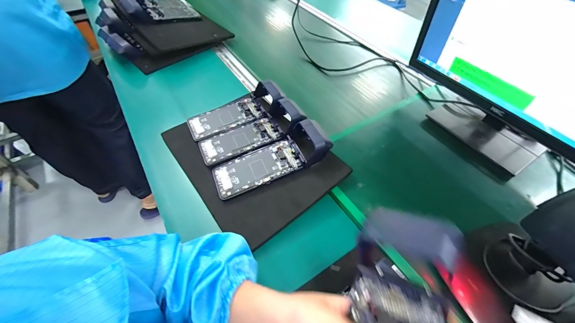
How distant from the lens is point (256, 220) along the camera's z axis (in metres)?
0.42

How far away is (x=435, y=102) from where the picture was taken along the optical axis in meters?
0.62

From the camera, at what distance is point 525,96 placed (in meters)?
0.45

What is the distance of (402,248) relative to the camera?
21.9 cm

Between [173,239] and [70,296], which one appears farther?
[173,239]

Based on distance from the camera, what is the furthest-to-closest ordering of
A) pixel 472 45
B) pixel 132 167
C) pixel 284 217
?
1. pixel 132 167
2. pixel 472 45
3. pixel 284 217

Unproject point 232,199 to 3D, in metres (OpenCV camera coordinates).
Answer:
(-0.099, 0.067, 0.447)

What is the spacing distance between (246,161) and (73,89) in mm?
649

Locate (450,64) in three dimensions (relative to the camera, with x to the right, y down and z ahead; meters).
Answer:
(0.348, -0.206, 0.536)

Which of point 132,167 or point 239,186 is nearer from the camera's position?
point 239,186

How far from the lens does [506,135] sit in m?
0.57

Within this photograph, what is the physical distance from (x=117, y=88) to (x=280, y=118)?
0.43 meters

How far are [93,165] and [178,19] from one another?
2.227 ft

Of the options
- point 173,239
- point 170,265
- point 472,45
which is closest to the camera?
point 170,265

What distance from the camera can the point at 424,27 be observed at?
1.777 ft

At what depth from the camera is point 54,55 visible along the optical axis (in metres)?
0.68

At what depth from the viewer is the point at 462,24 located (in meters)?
0.48

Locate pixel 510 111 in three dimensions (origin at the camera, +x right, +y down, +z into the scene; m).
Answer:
(0.415, -0.094, 0.467)

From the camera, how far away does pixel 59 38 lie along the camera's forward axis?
67.8 centimetres

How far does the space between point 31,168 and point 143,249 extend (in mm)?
1549

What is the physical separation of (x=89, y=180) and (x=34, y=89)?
46.8cm

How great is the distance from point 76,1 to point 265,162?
99.9 cm

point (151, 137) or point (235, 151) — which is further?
point (151, 137)
